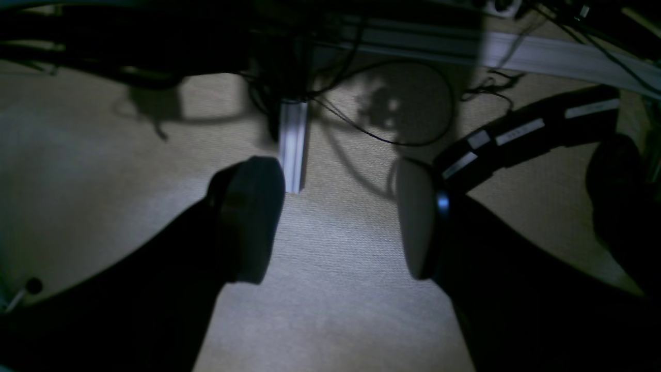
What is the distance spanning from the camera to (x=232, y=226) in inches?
2.96
